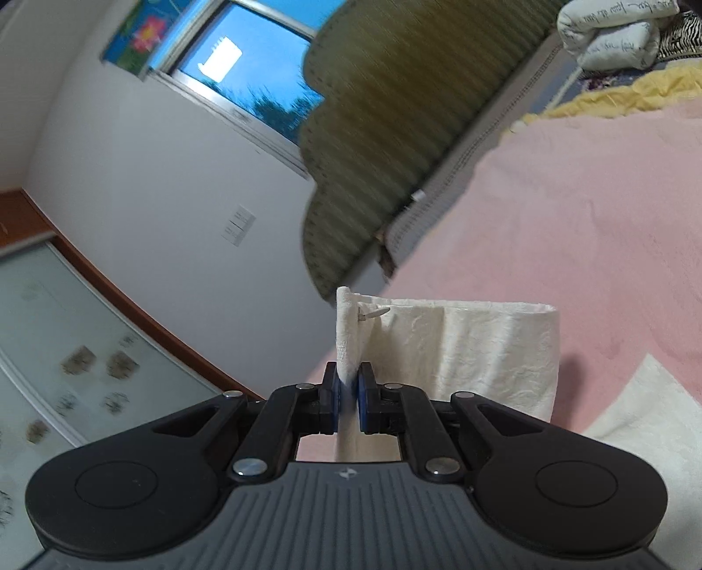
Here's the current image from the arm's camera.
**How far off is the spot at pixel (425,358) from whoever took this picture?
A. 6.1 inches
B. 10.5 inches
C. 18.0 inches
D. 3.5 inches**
A. 6.1 inches

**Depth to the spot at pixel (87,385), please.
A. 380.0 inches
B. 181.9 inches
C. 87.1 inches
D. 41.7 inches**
D. 41.7 inches

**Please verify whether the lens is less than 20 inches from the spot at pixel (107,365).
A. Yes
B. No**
B. No

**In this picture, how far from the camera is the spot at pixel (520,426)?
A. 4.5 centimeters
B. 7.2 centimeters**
B. 7.2 centimeters

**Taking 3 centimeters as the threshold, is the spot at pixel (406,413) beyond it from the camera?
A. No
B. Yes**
B. Yes

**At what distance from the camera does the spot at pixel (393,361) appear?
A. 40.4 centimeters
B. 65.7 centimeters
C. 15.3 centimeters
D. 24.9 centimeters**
C. 15.3 centimeters

